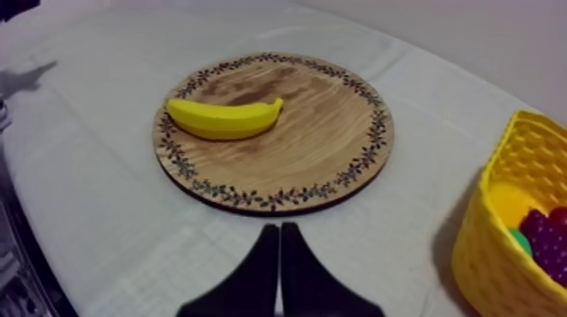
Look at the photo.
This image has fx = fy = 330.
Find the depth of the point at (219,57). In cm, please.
51.2 cm
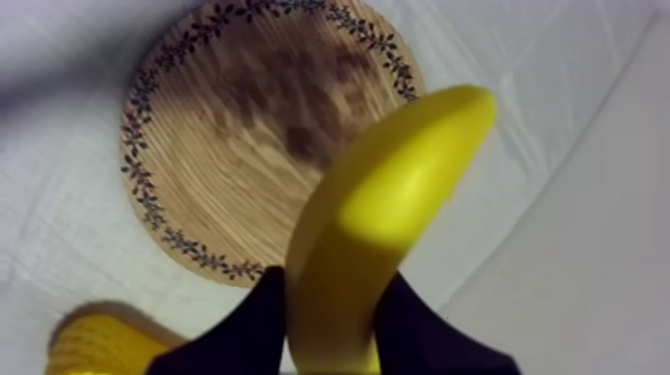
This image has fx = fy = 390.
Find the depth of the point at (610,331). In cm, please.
39.7 cm
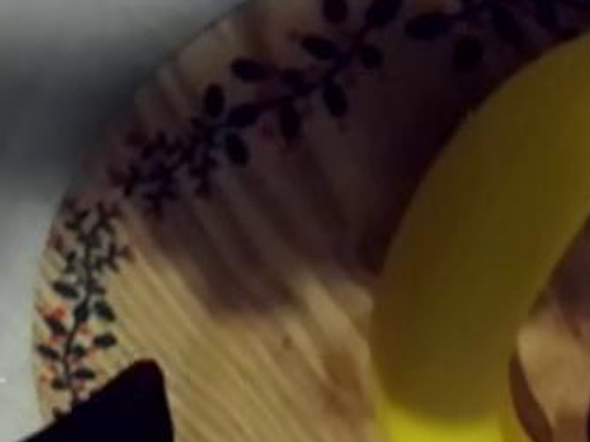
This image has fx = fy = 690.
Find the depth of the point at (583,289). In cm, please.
15.7 cm
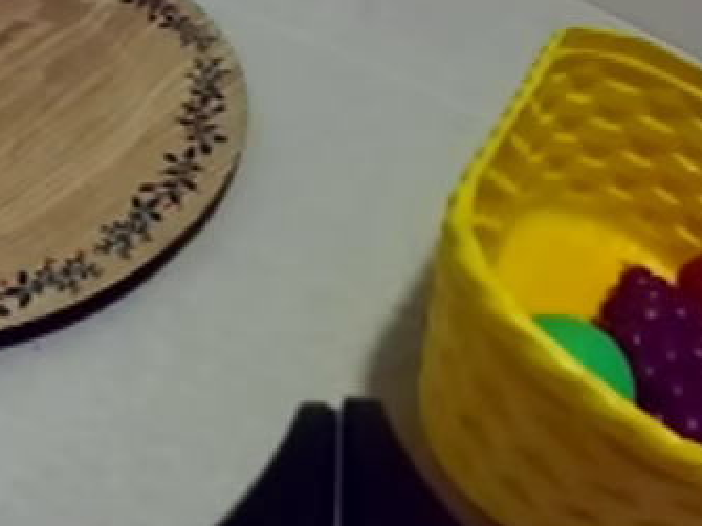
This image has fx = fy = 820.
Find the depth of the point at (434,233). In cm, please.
38.1 cm
